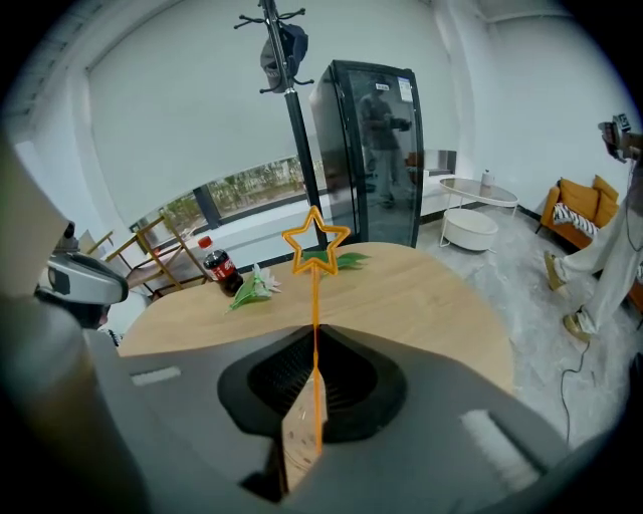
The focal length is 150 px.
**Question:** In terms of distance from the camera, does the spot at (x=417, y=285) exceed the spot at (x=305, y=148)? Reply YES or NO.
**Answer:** NO.

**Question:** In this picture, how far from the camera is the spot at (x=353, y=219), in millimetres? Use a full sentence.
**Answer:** The z-distance from the camera to the spot at (x=353, y=219) is 694 mm.

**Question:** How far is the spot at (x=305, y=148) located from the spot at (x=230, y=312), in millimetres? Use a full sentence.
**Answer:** A string stretched from the spot at (x=305, y=148) to the spot at (x=230, y=312) would measure 613 mm.

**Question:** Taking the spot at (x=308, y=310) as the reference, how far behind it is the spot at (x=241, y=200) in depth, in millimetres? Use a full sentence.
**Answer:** The depth gap between the spot at (x=308, y=310) and the farther spot at (x=241, y=200) is 906 mm.

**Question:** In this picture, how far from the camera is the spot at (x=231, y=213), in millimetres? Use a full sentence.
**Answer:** The spot at (x=231, y=213) has a depth from the camera of 1178 mm.

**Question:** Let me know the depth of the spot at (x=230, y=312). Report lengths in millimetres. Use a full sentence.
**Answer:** From where the picture was taken, the spot at (x=230, y=312) is about 306 mm away.

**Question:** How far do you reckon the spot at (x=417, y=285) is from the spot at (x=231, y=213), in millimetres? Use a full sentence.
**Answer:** Taking depth into account, the spot at (x=417, y=285) and the spot at (x=231, y=213) are 1365 mm apart.

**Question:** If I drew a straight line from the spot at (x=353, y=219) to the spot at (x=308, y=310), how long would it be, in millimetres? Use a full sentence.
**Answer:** Measured point to point, the spot at (x=353, y=219) and the spot at (x=308, y=310) are 517 mm apart.

